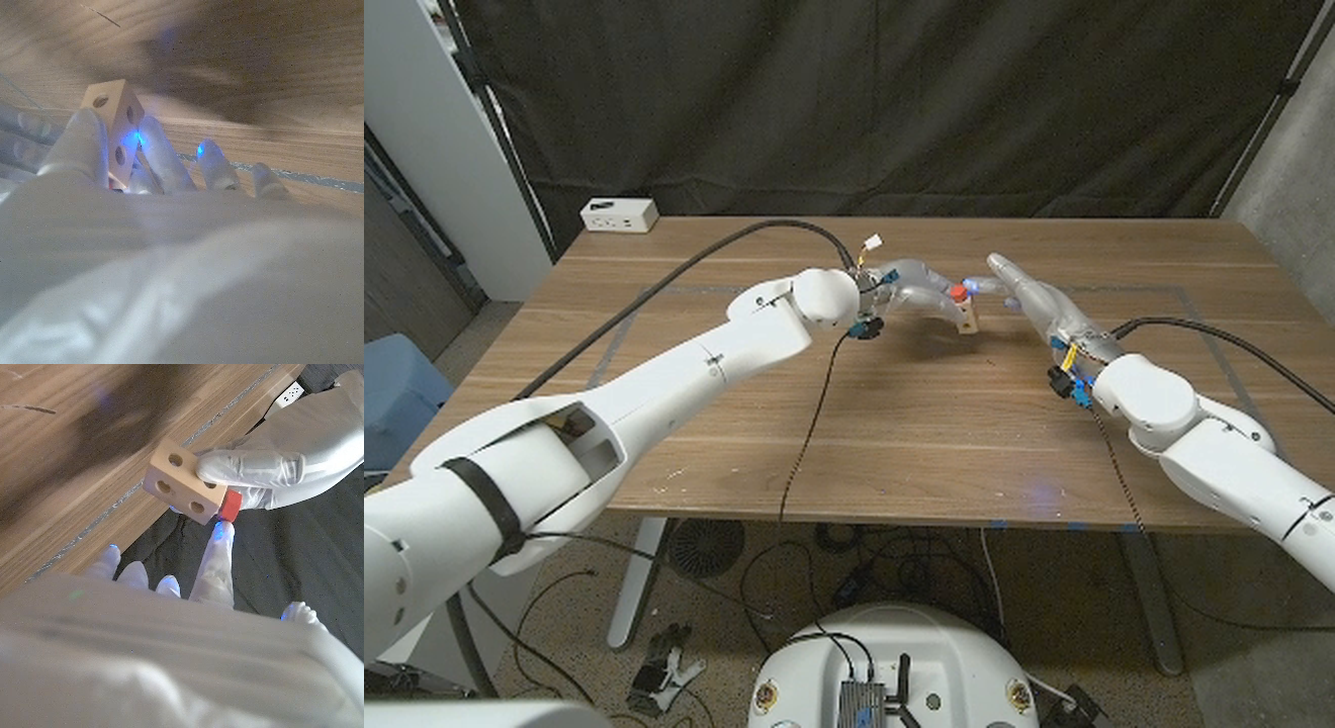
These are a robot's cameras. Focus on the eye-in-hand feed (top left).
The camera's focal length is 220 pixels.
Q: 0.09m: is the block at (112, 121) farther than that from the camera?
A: Yes.
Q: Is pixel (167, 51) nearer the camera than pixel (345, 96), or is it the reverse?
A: Pixel (345, 96).
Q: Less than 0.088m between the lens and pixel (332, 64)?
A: No.
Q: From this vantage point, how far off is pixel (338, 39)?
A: 0.124m.
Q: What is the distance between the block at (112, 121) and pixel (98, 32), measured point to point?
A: 0.132m.
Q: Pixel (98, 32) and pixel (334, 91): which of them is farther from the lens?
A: Pixel (98, 32).
